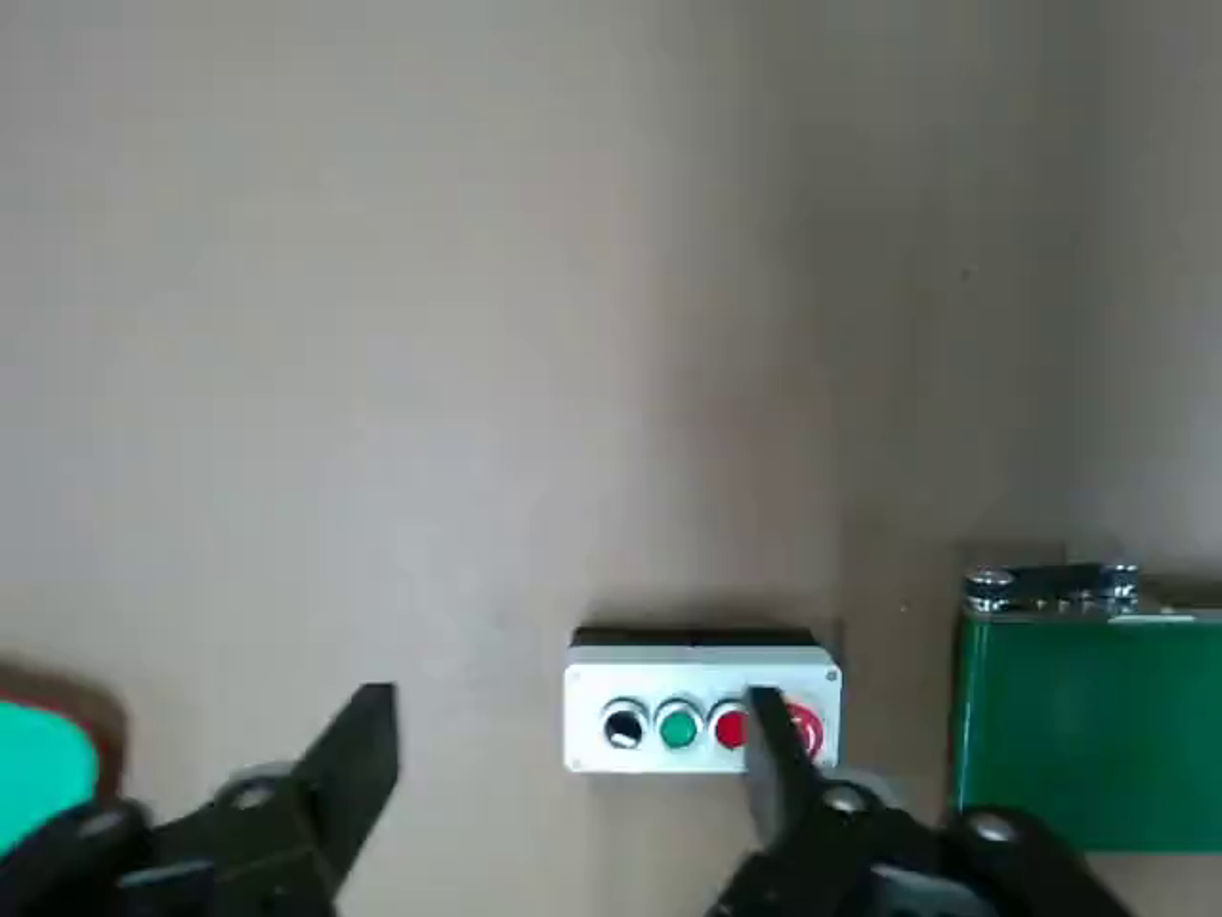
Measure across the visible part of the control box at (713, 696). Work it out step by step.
Actual size ≈ 17.2 cm
Edges: (564, 696), (842, 696)
Size in the image = 842 − 564 = 278 px
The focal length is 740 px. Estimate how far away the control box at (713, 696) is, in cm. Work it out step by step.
Depth = focal length × actual size ÷ size in the image = 740 × 17.2 ÷ 278 = 45.8 cm
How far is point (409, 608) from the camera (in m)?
0.518
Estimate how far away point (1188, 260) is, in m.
0.484
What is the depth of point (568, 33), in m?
0.469
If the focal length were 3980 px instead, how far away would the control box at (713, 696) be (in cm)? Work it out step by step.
Depth = focal length × actual size ÷ size in the image = 3980 × 17.2 ÷ 278 = 246.2 cm
